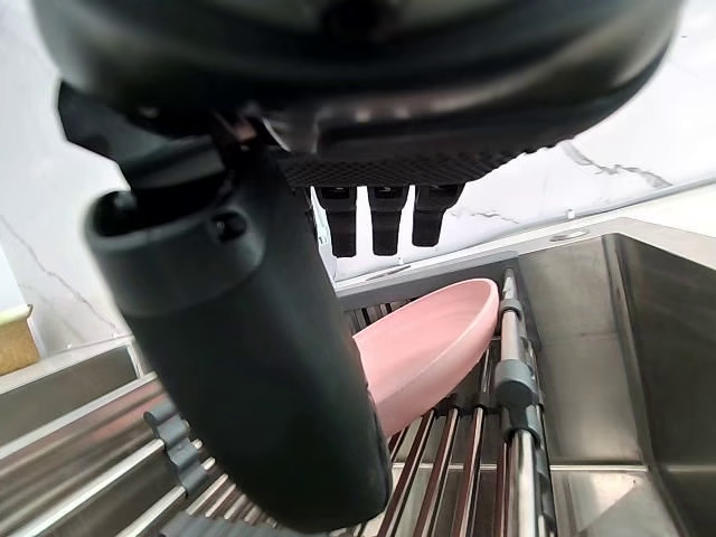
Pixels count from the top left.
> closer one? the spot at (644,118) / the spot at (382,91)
The spot at (382,91) is closer to the camera.
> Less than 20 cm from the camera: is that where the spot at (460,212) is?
No.
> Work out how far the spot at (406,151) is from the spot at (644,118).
Roughly 42.1 cm in a straight line.
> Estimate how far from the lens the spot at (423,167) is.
6.9 cm.
